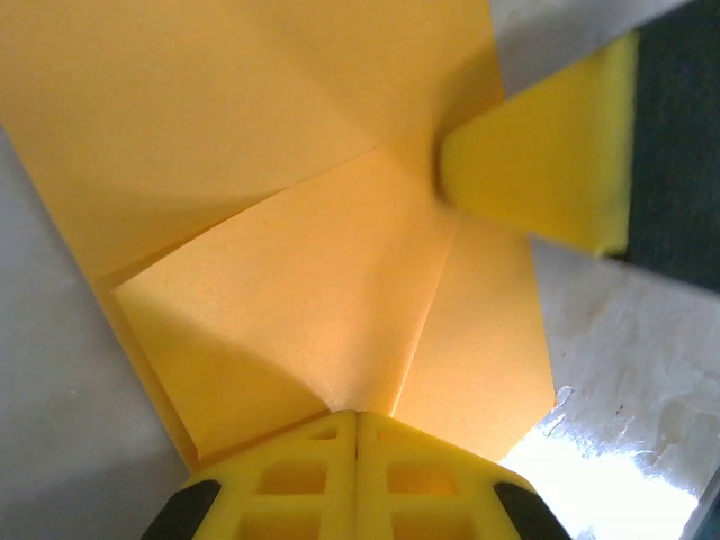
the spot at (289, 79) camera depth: 76mm.
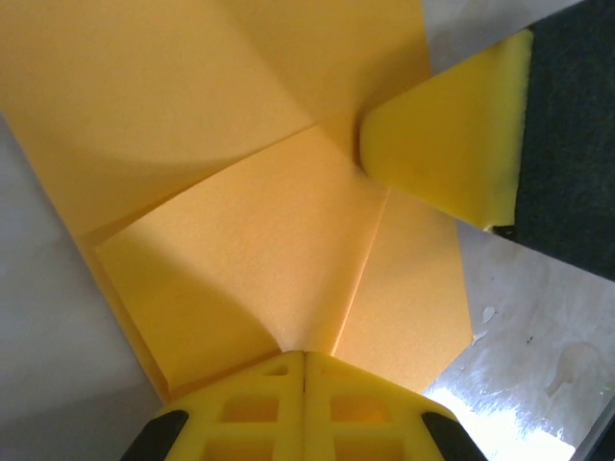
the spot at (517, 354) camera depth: 165mm.
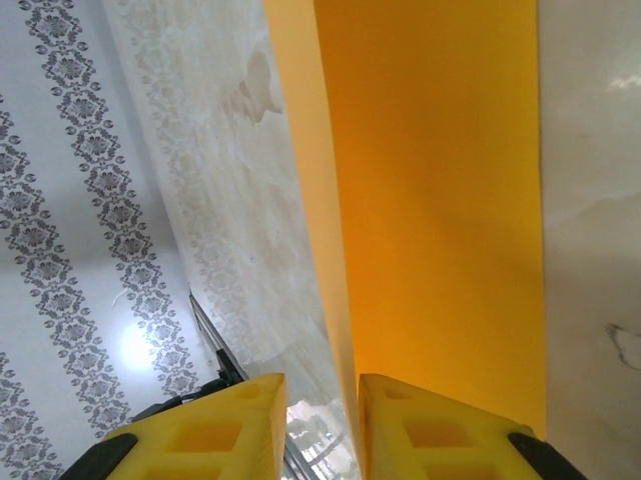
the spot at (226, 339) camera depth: 503mm.
